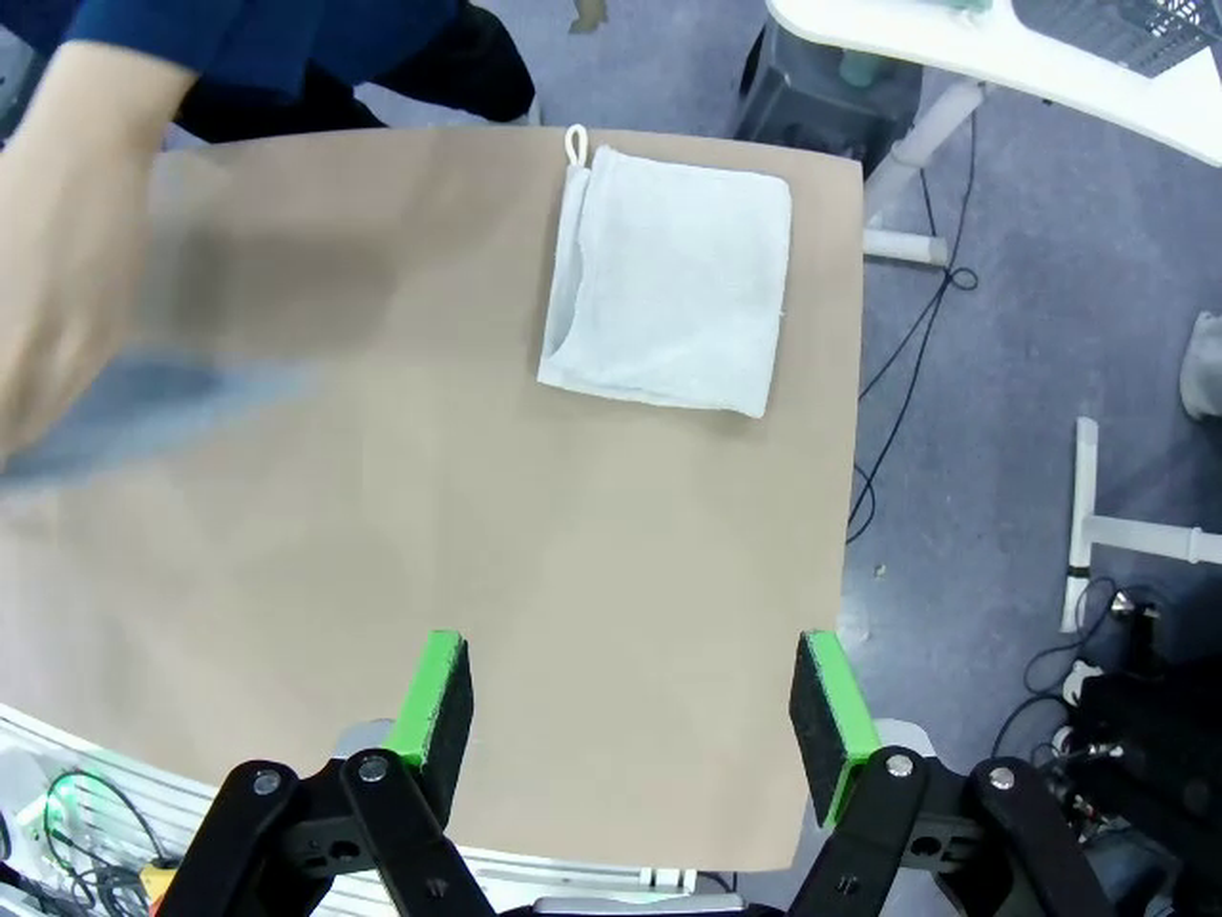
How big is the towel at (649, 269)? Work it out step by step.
Actual span ≈ 17.2 cm
Endpoints: (555, 257), (783, 287)
Apparent span = √((783 - 555)² + (287 - 257)²) = 230 px
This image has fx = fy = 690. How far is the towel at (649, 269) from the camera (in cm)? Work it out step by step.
Depth = focal length · actual span / apparent span = 690 · 17.2 / 230 = 51.6 cm
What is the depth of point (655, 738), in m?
0.515
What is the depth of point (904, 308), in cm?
138.5
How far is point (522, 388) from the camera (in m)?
0.515
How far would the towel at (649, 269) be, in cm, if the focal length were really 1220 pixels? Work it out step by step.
Depth = focal length · actual span / apparent span = 1220 · 17.2 / 230 = 91.2 cm
